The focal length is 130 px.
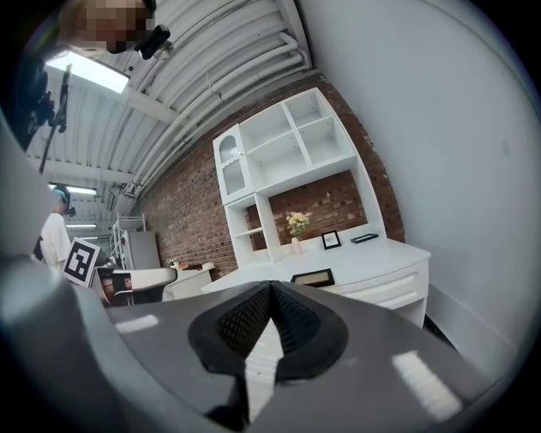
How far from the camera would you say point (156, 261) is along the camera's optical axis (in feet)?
5.913

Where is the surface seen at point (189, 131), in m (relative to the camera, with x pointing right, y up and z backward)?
(-1.092, 1.151, -1.412)

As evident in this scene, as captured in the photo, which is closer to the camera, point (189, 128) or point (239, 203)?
point (239, 203)

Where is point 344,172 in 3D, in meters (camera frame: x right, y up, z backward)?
(0.584, 0.348, -0.918)

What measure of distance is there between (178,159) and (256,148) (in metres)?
1.698

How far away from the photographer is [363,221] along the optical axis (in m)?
0.857

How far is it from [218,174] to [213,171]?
1.795 feet

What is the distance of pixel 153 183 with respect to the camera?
83.51 inches

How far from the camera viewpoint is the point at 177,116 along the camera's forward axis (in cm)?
130.3

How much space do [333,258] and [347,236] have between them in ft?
1.083

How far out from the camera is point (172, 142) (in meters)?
1.417

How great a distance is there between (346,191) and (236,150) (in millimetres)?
915

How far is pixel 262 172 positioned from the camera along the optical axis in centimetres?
109.5

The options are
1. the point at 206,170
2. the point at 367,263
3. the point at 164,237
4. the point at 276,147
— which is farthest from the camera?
the point at 164,237

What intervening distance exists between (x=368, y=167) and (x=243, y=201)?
101.4 cm

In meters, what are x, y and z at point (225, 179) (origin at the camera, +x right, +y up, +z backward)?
(-0.347, 0.288, -0.962)

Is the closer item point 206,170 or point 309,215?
point 309,215

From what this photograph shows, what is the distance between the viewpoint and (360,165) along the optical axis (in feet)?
2.033

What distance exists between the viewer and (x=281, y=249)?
100.2cm

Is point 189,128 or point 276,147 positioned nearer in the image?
point 276,147

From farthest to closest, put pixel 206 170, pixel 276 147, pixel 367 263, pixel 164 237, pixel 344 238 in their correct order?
pixel 164 237 → pixel 206 170 → pixel 276 147 → pixel 344 238 → pixel 367 263

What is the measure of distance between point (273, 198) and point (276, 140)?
484mm

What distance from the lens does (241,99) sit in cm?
116.6
